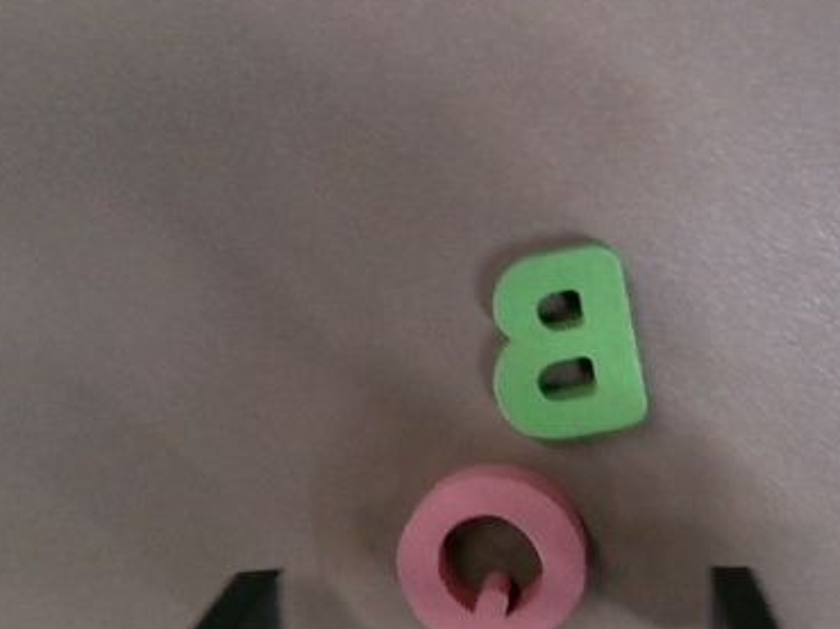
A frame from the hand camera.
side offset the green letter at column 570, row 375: right by 1.4 centimetres
